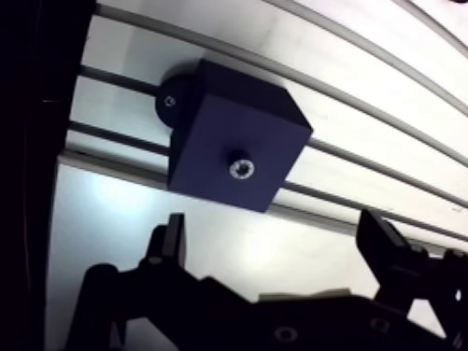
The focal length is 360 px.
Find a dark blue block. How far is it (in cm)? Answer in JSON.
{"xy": [232, 140], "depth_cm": 22.3}
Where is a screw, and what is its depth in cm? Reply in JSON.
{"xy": [169, 101], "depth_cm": 26.7}
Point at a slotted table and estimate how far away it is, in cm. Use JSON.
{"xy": [394, 121], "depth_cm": 30.9}
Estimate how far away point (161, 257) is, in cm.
12.6
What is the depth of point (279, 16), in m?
0.242
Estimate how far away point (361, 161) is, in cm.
33.5
